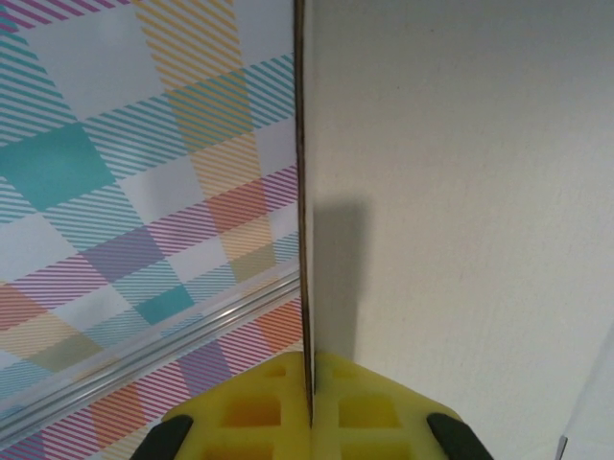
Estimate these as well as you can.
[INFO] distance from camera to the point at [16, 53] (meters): 0.303
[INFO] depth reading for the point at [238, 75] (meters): 0.411
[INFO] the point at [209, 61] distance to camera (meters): 0.384
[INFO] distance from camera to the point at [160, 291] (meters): 0.640
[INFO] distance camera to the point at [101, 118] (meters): 0.374
